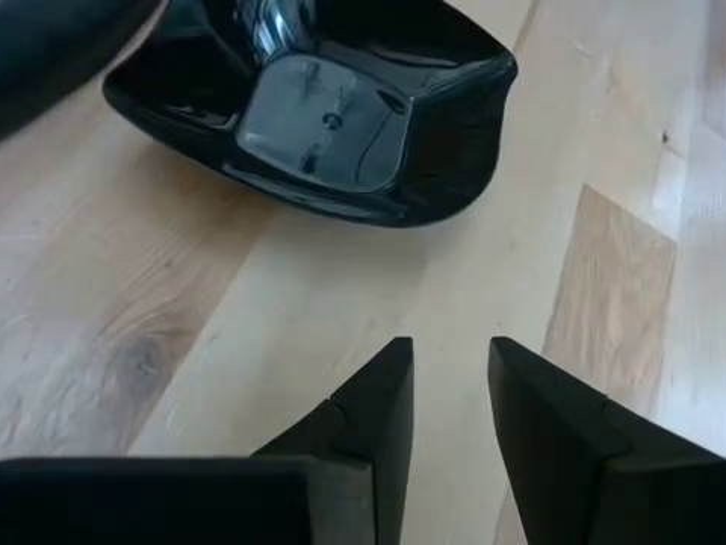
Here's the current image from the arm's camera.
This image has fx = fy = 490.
which nearer the spot at pixel (223, 96) or the spot at pixel (542, 495): The spot at pixel (542, 495).
true distance the spot at pixel (589, 31) to the spot at pixel (223, 96): 17.0 centimetres.
depth at the spot at pixel (133, 491): 3.7 centimetres.
depth at the spot at pixel (589, 31): 21.0 centimetres.
